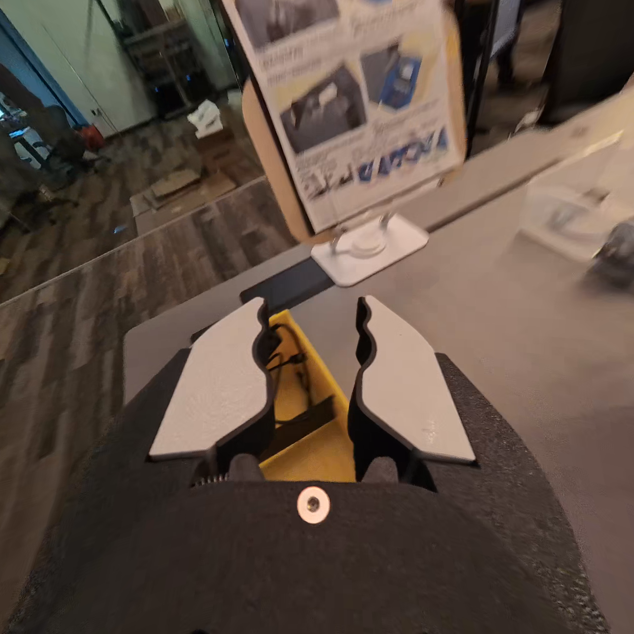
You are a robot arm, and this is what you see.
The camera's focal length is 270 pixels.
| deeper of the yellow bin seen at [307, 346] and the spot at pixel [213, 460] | The yellow bin seen at [307, 346] |
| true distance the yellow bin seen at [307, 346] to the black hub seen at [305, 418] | 0.09 m |
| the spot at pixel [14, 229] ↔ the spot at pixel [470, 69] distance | 5.34 m |
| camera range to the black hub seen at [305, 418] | 0.32 m |
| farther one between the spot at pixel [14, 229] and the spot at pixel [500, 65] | The spot at pixel [14, 229] |
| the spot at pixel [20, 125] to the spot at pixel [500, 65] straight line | 6.07 m |
